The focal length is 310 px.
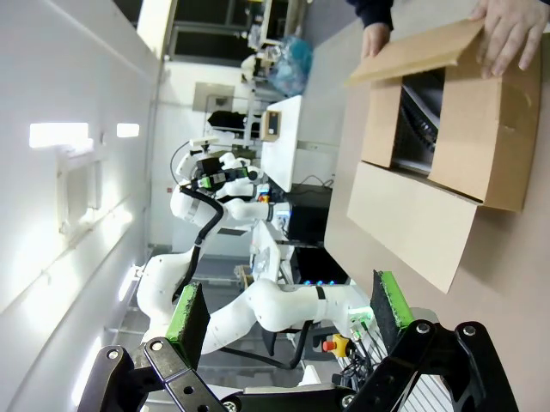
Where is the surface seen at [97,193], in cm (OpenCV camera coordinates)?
(-213.1, -22.4, 334.7)

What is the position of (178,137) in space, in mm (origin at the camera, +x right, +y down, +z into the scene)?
(-1855, -1426, 5701)

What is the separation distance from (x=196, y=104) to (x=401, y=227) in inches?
229.99

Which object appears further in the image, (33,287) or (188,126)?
(188,126)

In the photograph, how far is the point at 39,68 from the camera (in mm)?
1764

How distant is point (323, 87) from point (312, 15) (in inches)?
60.68

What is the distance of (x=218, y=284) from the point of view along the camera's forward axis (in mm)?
5128

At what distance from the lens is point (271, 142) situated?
2.284 meters

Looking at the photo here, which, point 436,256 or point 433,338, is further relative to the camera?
point 436,256

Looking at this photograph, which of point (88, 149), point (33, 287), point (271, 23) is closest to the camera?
point (33, 287)

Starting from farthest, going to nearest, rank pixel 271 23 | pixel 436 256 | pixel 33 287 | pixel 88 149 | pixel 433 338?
pixel 271 23 > pixel 88 149 > pixel 33 287 > pixel 436 256 > pixel 433 338

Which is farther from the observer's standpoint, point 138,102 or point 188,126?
point 188,126

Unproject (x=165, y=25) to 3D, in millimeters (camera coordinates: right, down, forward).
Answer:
(-2049, -3491, 4883)

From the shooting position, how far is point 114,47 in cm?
321.4

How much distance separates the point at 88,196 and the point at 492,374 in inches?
146.10

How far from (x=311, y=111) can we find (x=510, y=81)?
370.2 centimetres

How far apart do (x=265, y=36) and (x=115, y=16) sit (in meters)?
2.174

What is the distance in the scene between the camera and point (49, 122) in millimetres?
2087

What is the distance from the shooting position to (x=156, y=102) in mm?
5525

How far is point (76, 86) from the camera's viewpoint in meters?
2.454

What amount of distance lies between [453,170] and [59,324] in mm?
3237

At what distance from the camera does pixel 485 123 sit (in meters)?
0.302

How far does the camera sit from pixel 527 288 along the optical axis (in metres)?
0.319
